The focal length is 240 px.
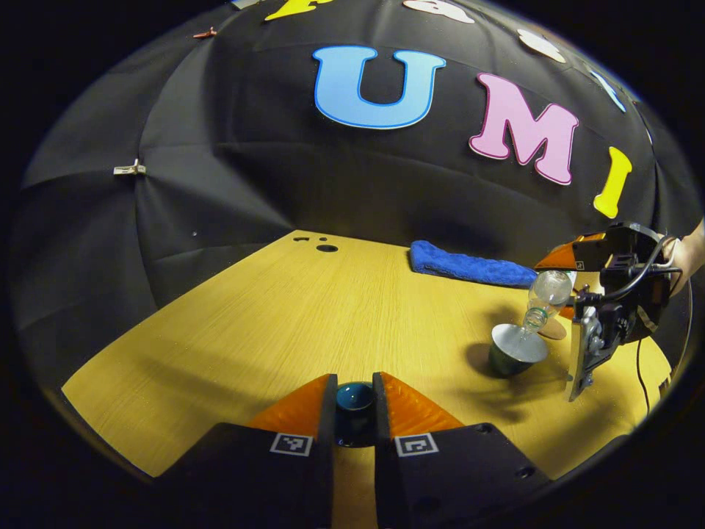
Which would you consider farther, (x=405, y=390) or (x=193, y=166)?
(x=193, y=166)

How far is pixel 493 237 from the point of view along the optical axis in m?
0.590

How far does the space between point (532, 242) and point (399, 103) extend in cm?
58.3

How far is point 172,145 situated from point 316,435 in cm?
79.5

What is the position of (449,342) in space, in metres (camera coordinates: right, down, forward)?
(0.127, 0.114, 0.269)

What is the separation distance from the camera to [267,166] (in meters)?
0.577

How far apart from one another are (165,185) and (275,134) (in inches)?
14.22

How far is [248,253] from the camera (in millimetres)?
691

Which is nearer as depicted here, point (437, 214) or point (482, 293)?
point (482, 293)

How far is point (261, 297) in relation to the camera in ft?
1.058

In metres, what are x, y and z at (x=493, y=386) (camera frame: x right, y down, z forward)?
(0.155, 0.150, 0.186)

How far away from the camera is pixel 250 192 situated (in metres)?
0.619

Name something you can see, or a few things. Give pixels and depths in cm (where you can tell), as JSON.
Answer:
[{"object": "open teacup", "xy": [512, 350]}, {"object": "dark teal teacup lid", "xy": [355, 400], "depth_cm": 10.9}, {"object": "folded blue towel", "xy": [471, 266], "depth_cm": 54.9}, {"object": "wooden table", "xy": [291, 316], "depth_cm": 28.9}, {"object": "clear water bottle", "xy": [544, 292]}]

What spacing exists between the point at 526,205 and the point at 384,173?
42.2 centimetres

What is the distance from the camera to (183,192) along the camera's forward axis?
517mm

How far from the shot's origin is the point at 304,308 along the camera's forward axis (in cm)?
31.2

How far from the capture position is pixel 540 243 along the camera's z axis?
555 millimetres
